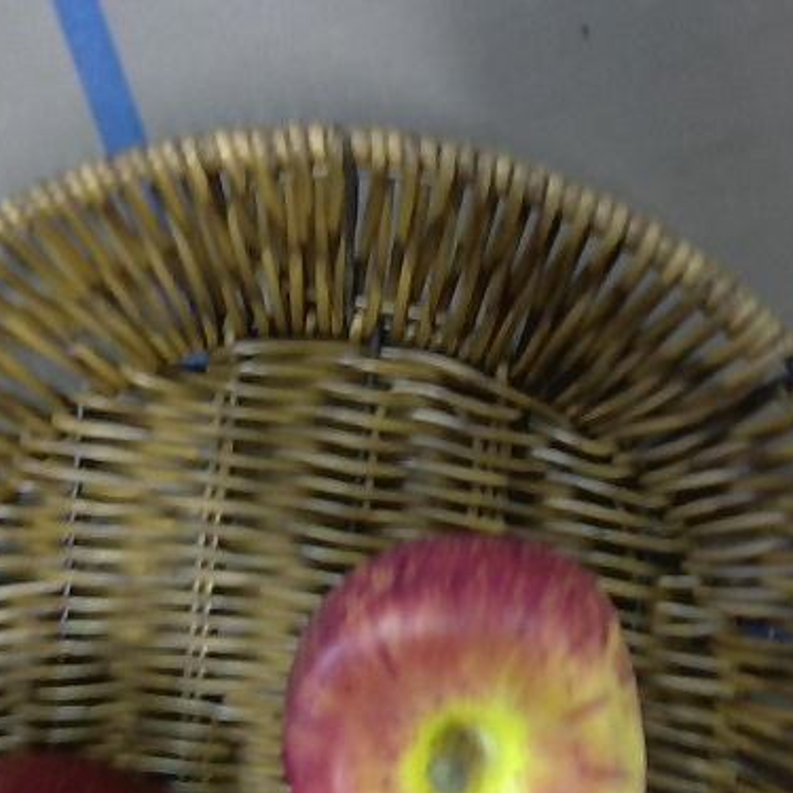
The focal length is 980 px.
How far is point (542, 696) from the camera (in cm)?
15.6
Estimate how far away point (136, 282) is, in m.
0.194
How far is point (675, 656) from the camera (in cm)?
21.4
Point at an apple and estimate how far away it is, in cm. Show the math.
Position in the image: (466, 760)
Opposite edges: (284, 736), (641, 736)
Size in pixels = 641 - 284 = 357 px
Real size: about 6.1 cm
Distance from the camera = focal length * real size / size in pixels = 980 * 6.1 / 357 = 16.7 cm
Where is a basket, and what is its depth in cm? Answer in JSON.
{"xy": [62, 491], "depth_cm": 21.5}
